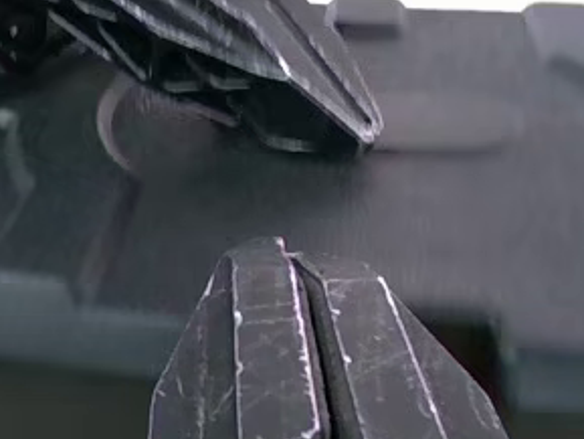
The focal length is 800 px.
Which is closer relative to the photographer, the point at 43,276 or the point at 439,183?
the point at 43,276

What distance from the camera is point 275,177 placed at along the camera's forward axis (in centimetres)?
14.1

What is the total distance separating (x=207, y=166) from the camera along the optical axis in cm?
13.9

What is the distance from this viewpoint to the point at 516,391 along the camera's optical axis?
115 mm

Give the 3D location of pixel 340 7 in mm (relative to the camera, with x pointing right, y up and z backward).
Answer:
(12, 52, -199)

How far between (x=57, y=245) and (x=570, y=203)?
3.21 inches

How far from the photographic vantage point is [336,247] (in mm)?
123

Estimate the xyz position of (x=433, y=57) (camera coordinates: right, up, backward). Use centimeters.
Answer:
(3.0, 3.4, -17.2)

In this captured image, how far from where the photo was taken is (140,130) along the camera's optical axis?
146 millimetres

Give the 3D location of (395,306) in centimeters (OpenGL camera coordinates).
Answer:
(1.0, -0.9, -8.2)

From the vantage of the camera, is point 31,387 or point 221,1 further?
point 221,1

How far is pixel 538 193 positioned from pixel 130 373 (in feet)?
0.24

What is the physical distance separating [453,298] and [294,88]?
0.05 meters

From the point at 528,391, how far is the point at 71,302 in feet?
0.21

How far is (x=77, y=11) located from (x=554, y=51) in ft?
0.32

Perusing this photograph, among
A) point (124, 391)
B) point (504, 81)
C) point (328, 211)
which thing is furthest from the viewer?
point (504, 81)

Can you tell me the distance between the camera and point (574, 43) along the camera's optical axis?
176 mm

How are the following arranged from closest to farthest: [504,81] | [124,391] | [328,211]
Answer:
[124,391] → [328,211] → [504,81]

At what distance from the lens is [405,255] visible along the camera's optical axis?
122 mm

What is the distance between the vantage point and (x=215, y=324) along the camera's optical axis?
0.257 ft

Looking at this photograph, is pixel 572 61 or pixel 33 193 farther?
pixel 572 61

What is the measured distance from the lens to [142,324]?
0.11 m
